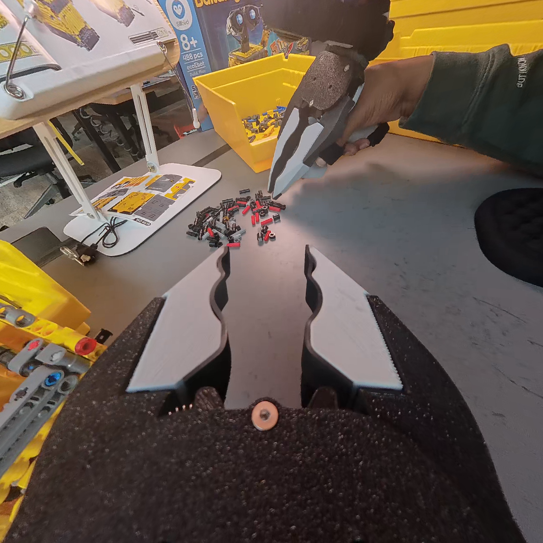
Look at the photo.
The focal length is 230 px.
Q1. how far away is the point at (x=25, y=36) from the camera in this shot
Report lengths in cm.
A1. 18.7 centimeters

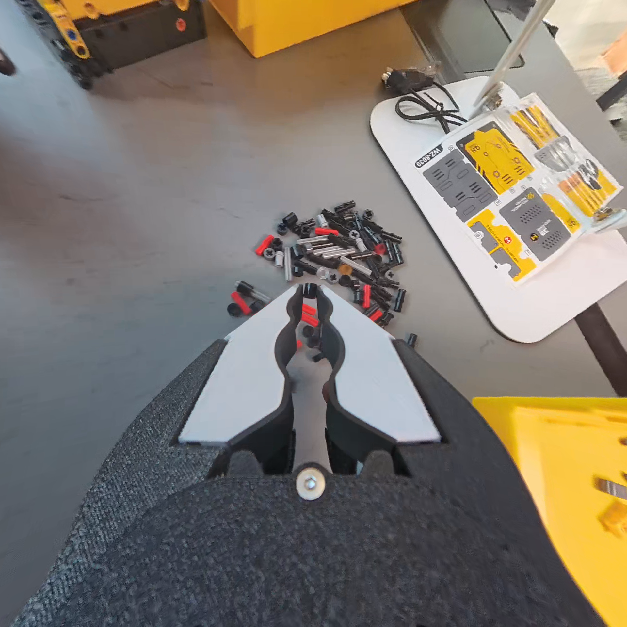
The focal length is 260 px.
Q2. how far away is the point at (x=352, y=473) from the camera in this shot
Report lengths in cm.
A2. 15.1 centimeters

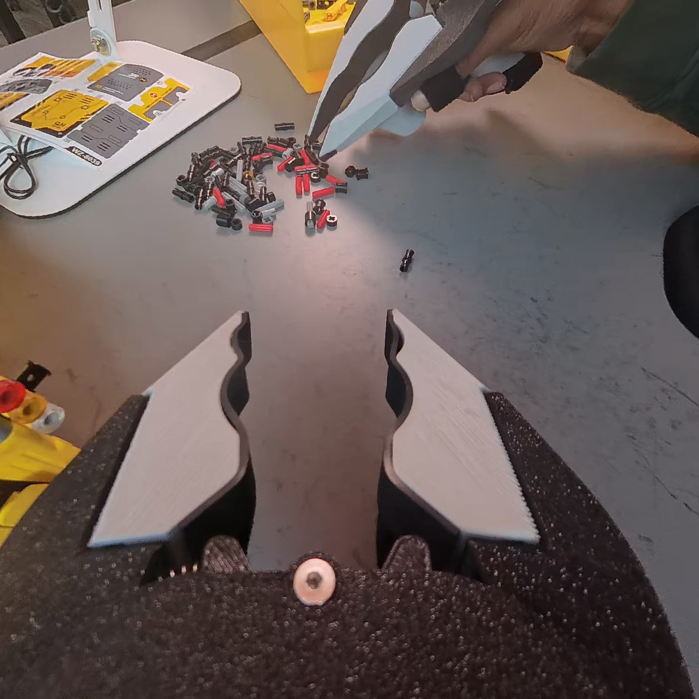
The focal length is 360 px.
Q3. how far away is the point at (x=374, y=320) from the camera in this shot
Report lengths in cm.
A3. 21.0 centimeters

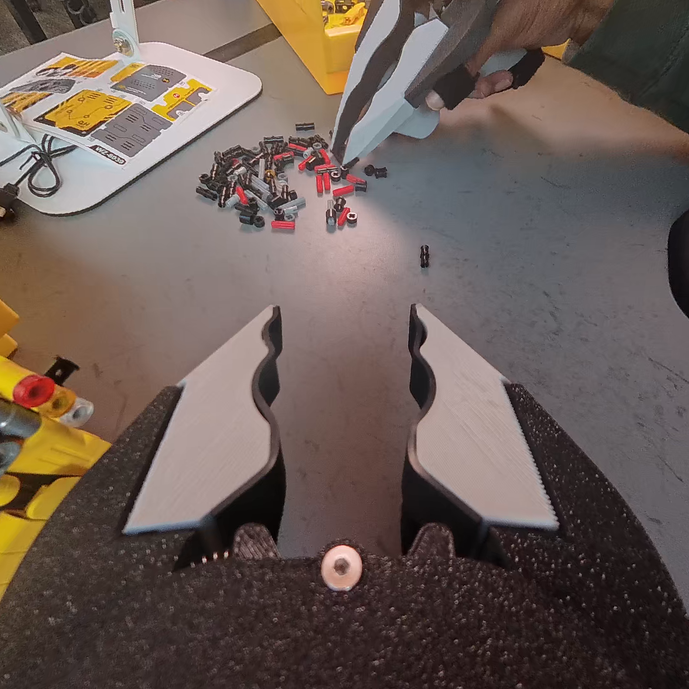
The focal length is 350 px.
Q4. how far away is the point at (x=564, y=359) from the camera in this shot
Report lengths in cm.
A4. 19.3 centimeters

